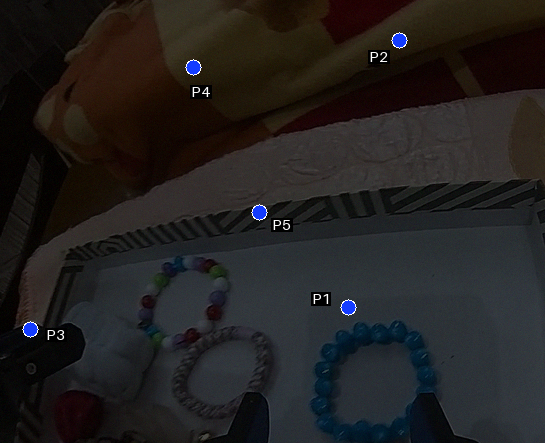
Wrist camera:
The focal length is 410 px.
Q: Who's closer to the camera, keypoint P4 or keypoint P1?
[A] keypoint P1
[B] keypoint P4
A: A
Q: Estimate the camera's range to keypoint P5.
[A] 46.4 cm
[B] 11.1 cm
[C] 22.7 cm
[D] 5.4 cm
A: C
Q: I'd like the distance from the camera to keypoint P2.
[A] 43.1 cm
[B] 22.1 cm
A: B
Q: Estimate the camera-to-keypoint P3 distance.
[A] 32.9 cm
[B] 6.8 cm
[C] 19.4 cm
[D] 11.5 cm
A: C
